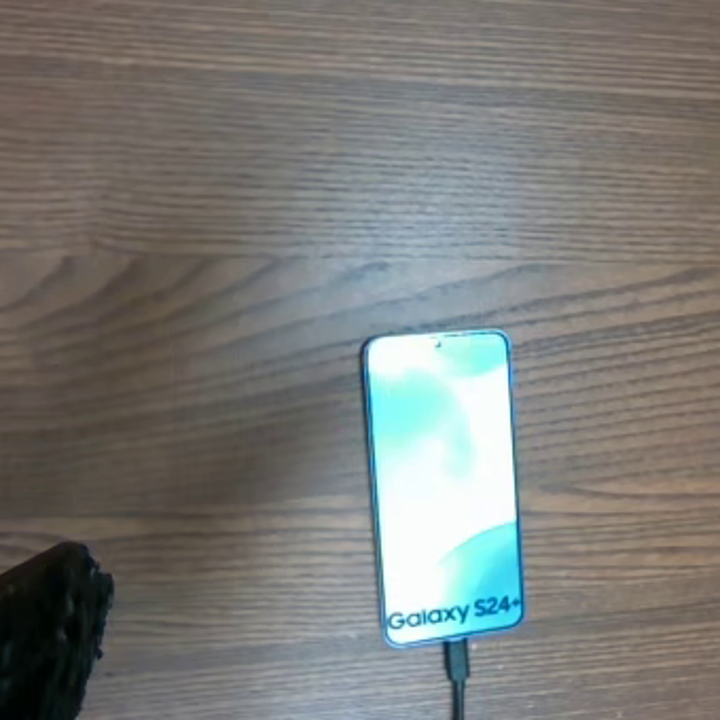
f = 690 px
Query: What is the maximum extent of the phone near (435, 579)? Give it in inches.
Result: Around 6.1 inches
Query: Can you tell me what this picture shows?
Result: A phone with a bright blue-green and white screen reading "Galaxy S24+" lies on a brown wood-grain surface with a dark cable at its lower end, and a black object pokes in at the lower left.
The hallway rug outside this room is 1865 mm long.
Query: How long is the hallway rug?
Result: 1865 mm
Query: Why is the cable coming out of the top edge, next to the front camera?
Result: The cable is actually at the bottom edge, at the opposite end from the front camera.
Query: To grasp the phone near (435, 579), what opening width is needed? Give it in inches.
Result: Around 2.9 inches
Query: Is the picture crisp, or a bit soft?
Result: A bit soft and blurry
